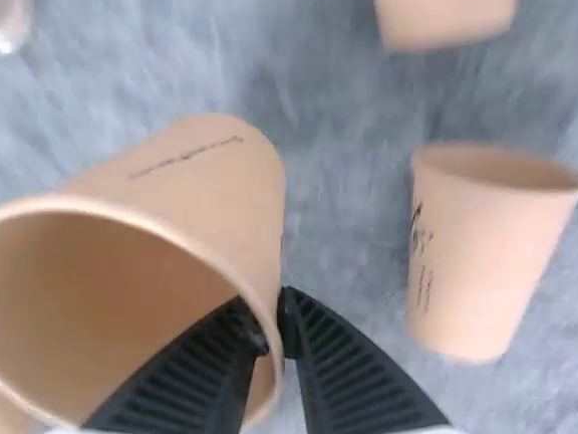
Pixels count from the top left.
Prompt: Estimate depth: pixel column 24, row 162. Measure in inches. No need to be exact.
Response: ~9 in.

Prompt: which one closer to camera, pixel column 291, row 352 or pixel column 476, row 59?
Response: Pixel column 291, row 352.

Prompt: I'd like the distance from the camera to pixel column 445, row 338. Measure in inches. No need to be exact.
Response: ~8 in.

